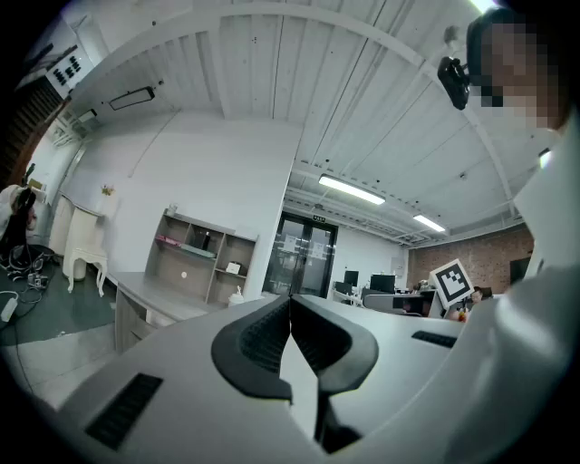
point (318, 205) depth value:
2.90 meters.
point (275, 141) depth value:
1.42 meters.
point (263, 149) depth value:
1.37 meters.
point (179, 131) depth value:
1.28 meters.
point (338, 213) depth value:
3.86 meters.
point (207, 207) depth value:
1.12 meters.
